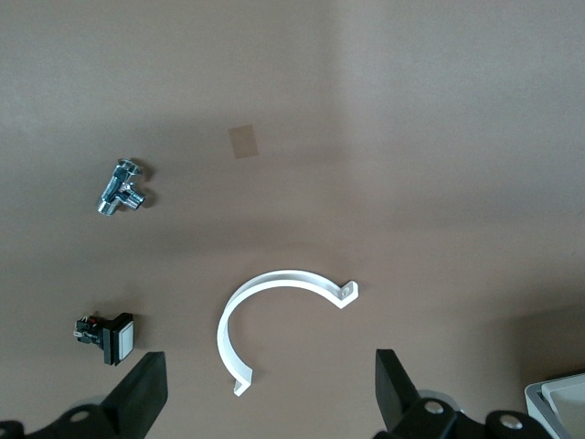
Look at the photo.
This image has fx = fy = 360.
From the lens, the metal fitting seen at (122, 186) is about 0.350 m away.
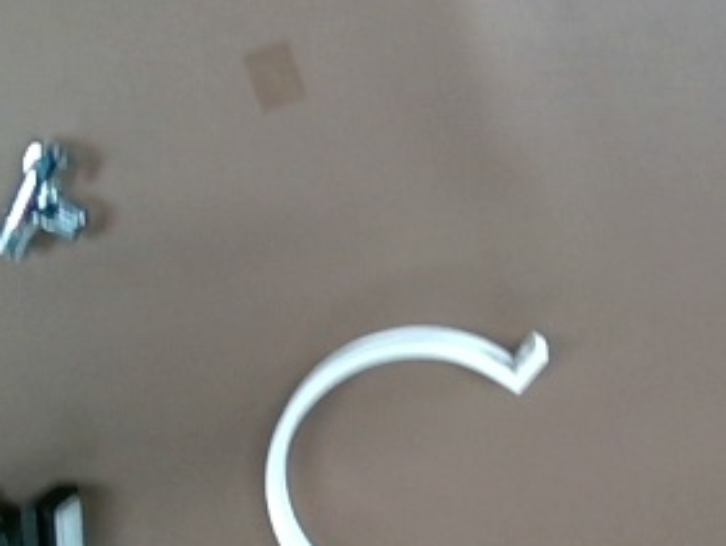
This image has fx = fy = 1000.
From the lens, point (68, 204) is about 0.515 m away.
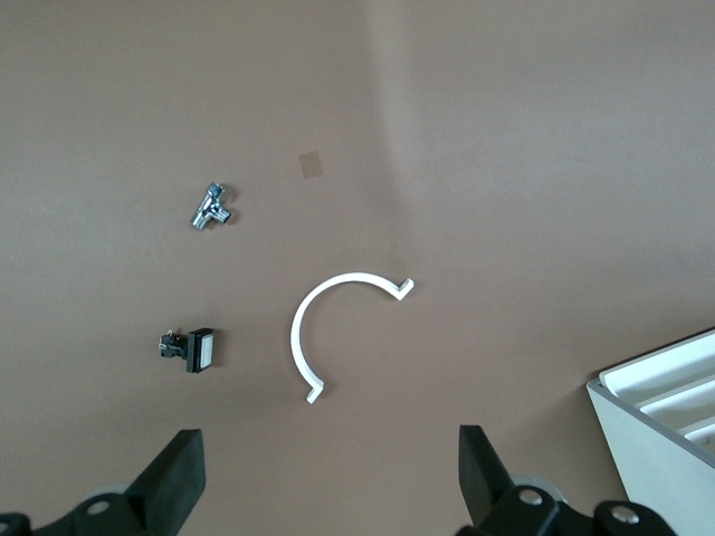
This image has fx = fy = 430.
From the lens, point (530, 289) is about 0.552 m away.
